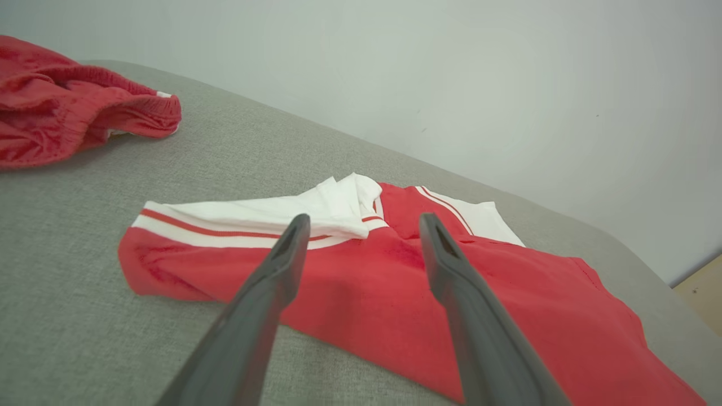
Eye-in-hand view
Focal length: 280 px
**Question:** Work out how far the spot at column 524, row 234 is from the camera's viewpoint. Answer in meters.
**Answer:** Roughly 0.361 m

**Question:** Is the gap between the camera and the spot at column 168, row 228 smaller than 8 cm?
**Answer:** No

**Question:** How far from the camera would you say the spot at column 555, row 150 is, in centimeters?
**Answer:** Roughly 69.2 cm

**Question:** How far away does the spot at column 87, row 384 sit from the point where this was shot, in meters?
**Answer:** Roughly 0.107 m

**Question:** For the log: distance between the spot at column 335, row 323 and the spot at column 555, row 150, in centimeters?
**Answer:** Roughly 76.7 cm

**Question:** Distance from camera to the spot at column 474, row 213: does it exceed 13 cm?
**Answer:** Yes

